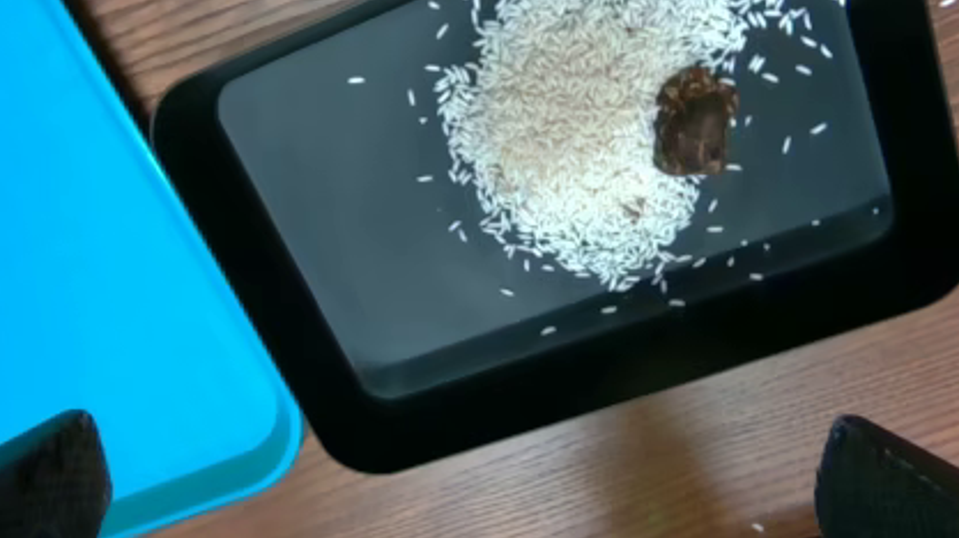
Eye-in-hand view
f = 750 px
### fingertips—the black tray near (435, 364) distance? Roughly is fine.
about 10 inches

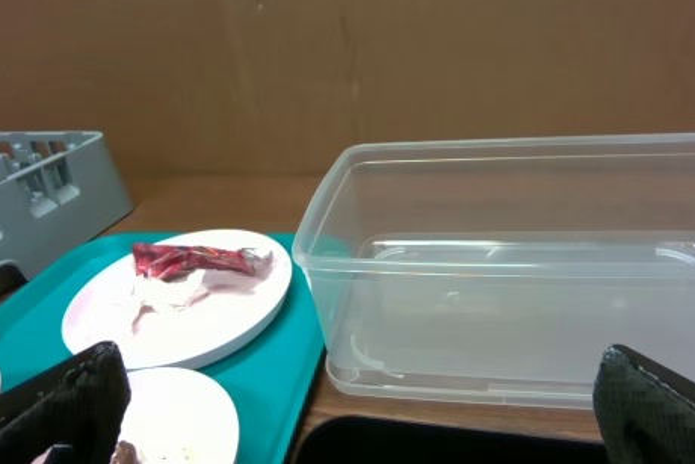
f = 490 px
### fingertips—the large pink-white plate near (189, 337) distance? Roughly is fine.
about 13 inches

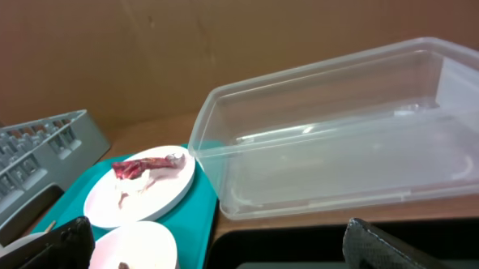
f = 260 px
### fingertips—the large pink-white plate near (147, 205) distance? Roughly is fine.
about 13 inches

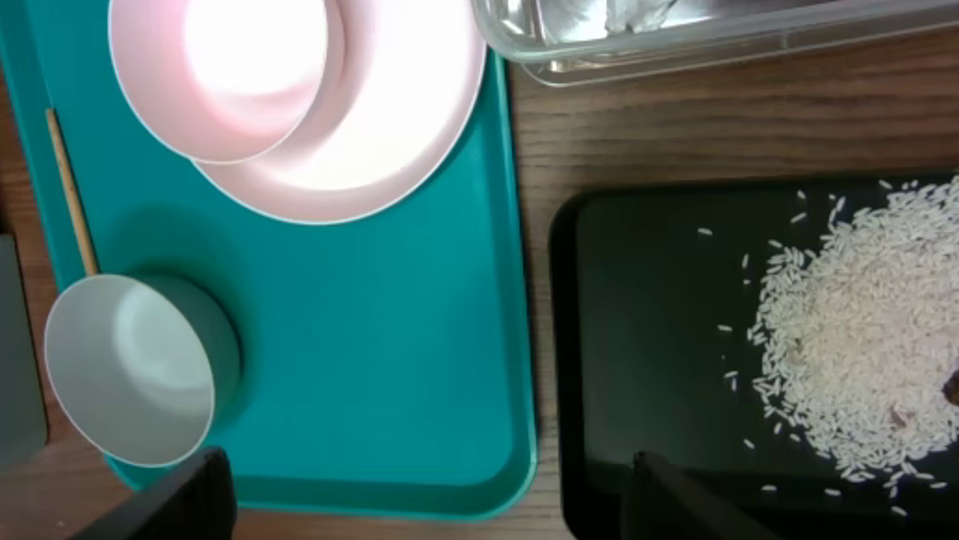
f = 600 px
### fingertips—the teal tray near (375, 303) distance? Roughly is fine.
about 10 inches

